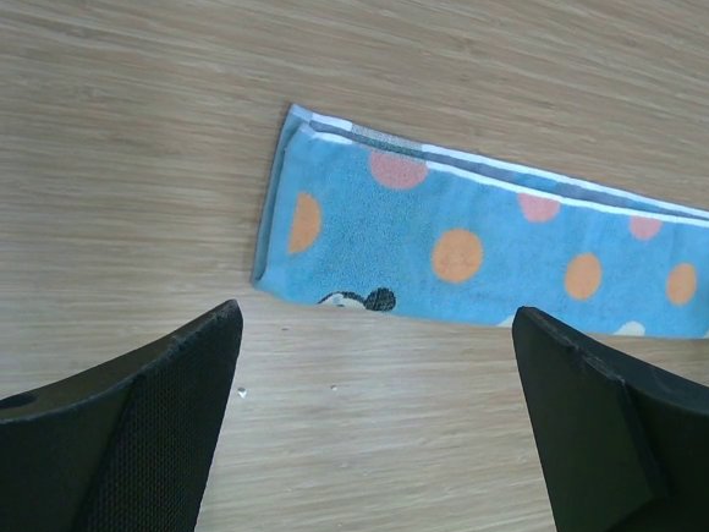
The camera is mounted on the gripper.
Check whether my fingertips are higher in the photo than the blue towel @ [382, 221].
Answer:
No.
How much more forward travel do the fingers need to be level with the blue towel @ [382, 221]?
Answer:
6.3 inches from the fingertips.
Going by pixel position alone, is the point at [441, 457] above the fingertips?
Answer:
No.
